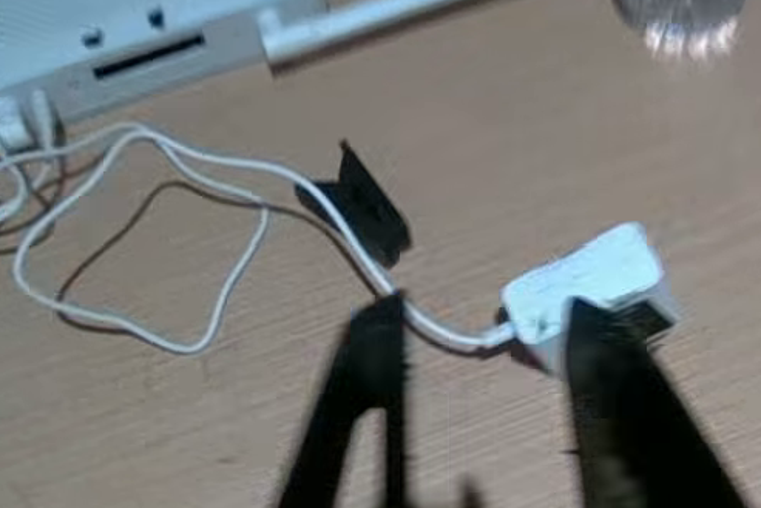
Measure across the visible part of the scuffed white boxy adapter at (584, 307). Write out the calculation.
Actual span ≈ 6.2 cm
Edge pixels: (517, 341), (662, 268)
Span in the image = √((662 − 517)² + (341 − 268)²) = 162 px
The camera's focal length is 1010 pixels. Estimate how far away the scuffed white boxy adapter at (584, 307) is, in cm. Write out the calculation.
Distance = focal length × actual span / span in the image = 1010 × 6.2 / 162 = 38.7 cm
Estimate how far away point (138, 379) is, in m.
0.444
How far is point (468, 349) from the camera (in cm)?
43.2
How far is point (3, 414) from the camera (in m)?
0.443
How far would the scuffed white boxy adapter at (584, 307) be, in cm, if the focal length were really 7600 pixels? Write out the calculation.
Distance = focal length × actual span / span in the image = 7600 × 6.2 / 162 = 290.9 cm
